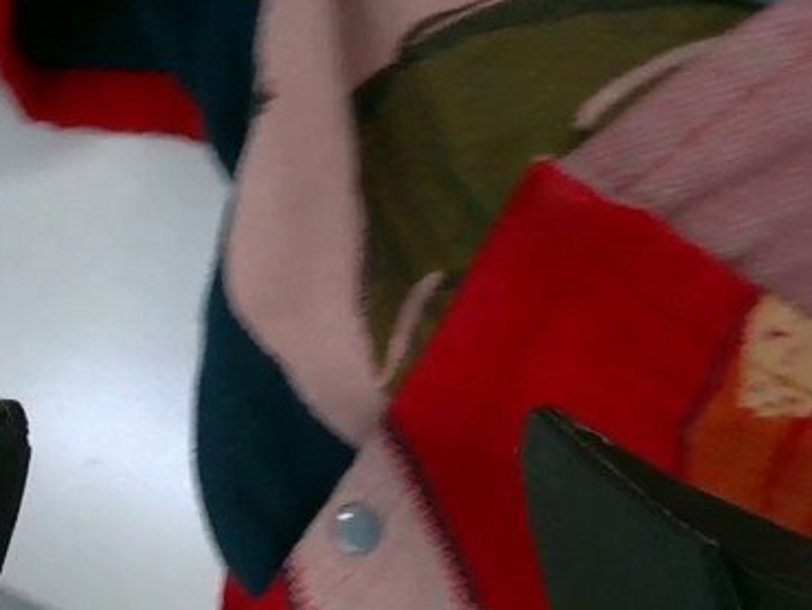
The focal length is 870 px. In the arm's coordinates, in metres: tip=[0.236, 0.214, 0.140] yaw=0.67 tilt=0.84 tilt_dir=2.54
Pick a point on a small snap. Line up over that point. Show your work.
Small snap: pixel (354, 523)
Where the gripper would land: (399, 354)
Offset right in the picture: about -0.011 m
Offset up in the picture: about -0.048 m
Picture right, in the arm's axes = (cos(yaw), sin(yaw)) = (cos(0.67), sin(0.67)) = (0.784, 0.621)
Picture up, in the arm's axes = (-sin(yaw), cos(yaw)) = (-0.621, 0.784)
Move = offset right * picture right + offset up * picture up = -0.011 * (0.784, 0.621) + (-0.048) * (-0.621, 0.784) = (0.021, -0.044) m
Target = tip + move = (0.236, 0.214) + (0.021, -0.044) = (0.257, 0.170) m
Distance to move = sqrt(0.021^2 + (-0.044)^2) = 0.049 m
Already lined up (within 0.02 m)? 0.049 >= 0.02, so no
